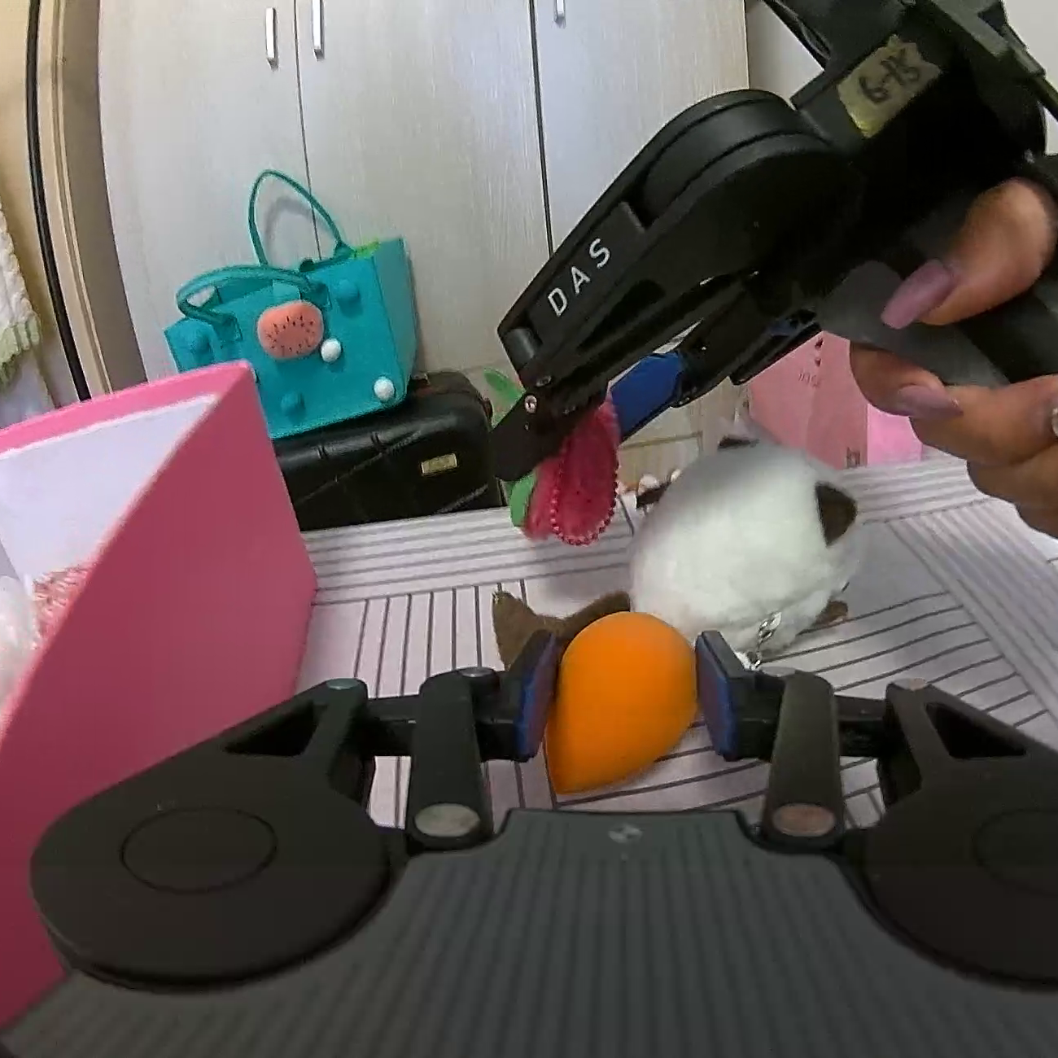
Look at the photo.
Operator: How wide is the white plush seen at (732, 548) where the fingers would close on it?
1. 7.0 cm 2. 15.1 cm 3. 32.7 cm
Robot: 1
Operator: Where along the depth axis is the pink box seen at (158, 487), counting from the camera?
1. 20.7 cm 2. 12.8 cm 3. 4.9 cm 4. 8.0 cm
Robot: 2
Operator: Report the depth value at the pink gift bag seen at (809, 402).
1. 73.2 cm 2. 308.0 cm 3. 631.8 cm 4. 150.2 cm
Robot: 1
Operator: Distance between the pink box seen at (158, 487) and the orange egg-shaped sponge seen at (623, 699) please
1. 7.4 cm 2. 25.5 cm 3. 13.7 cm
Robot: 3
